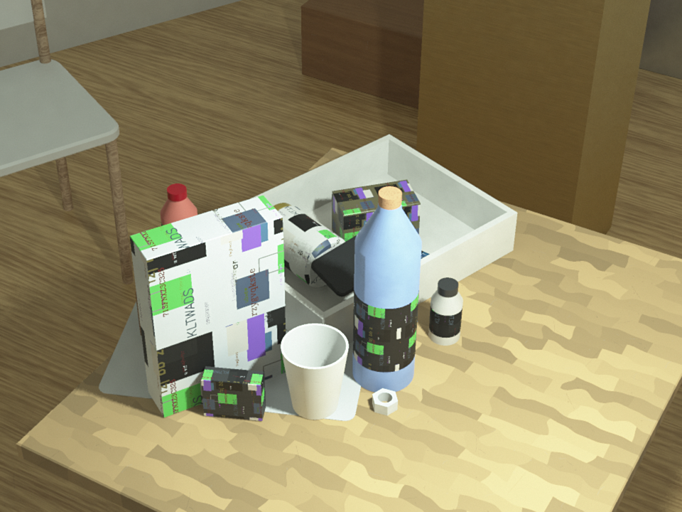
The Euclidean distance from the cup at pixel (317, 382) to the spot at pixel (292, 280) measures 0.32 m.
How much farther the spot at pixel (292, 280) is than the box at pixel (234, 393) from the camera: 0.26 m.
The vector from the bottle at pixel (386, 296) to the box at pixel (234, 393) has a length of 0.24 m.
Measured from the camera, the cup at pixel (317, 382) is 1.65 m away.
Of the spot at pixel (315, 160) and the bottle at pixel (386, 296), the one nearer the lens is the bottle at pixel (386, 296).
Measured from the camera, the spot at pixel (313, 308) is 1.77 m away.
The spot at pixel (282, 187) has a depth from the camera of 2.01 m.
